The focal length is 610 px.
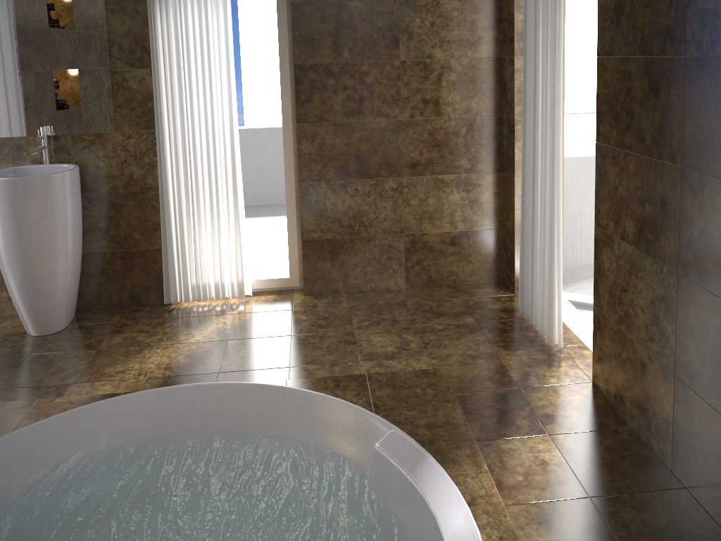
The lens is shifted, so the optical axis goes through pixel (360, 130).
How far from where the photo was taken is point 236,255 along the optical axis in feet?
11.9

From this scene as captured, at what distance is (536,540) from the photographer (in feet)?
6.00

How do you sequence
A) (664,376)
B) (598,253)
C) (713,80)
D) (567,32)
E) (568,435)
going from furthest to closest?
(567,32), (598,253), (568,435), (664,376), (713,80)

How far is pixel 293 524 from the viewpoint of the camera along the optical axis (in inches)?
72.0

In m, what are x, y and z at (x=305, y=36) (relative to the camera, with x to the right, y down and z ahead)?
(-0.32, -0.55, 3.58)

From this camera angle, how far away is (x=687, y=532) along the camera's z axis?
1.84 meters

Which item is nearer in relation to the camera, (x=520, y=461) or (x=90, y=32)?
(x=520, y=461)

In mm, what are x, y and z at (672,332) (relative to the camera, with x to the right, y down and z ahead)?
(1058, 687, 2066)

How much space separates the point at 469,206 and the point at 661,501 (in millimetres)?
1983

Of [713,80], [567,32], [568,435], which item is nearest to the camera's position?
[713,80]

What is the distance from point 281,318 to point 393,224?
87 centimetres

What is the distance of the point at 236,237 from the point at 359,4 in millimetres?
1564

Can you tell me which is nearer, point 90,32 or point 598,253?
point 598,253

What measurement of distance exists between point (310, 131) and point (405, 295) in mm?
1158

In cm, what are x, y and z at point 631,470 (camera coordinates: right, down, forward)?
(94, 118, 212)

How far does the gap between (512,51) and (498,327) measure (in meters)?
1.54

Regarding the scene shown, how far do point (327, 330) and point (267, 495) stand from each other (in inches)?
53.0

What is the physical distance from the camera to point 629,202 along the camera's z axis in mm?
2303

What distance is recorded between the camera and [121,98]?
3.53 meters

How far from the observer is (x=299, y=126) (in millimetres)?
3640

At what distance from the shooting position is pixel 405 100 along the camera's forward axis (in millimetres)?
3678

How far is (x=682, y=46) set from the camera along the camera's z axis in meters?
1.94

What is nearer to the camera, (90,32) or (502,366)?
(502,366)
